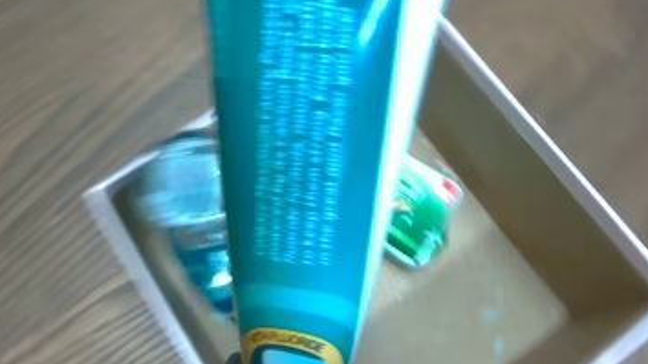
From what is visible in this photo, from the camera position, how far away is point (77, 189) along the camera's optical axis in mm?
360

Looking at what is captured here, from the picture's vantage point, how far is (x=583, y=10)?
0.417 m

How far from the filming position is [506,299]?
357mm

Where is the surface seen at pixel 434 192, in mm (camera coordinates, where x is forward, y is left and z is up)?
(338, -61, -6)

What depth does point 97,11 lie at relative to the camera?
0.396 metres

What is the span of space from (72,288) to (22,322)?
0.110ft

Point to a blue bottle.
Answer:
[187,200]

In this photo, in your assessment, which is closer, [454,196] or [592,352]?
[592,352]

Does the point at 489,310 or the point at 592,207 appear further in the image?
the point at 489,310

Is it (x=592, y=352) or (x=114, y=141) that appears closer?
(x=592, y=352)

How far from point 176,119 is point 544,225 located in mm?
227

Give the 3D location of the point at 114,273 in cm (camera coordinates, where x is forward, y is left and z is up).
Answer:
(34.7, 12.5, -5.5)

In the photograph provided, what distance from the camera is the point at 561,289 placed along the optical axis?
350 mm

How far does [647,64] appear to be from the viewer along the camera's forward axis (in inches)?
16.02

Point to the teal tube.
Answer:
[321,117]

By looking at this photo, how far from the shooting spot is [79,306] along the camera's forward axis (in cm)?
34.0

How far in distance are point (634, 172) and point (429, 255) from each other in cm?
15.1

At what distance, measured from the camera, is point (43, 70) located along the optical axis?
38.1 centimetres

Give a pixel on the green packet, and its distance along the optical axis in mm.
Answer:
(425, 209), 333 mm

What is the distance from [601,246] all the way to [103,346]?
0.879 feet

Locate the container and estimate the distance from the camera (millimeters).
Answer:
(572, 178), 275 millimeters
